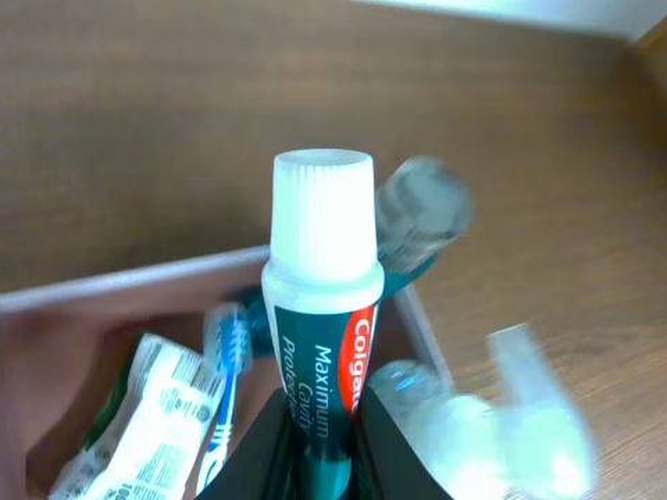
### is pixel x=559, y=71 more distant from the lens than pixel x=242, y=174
Yes

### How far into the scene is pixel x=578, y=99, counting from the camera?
59.3 cm

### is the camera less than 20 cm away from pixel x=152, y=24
No

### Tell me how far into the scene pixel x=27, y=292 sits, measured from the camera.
25.1 cm

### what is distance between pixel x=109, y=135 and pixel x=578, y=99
56.9 cm

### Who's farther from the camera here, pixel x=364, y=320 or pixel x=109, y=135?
Pixel x=109, y=135

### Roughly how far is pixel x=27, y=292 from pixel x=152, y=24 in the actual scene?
23.6 cm

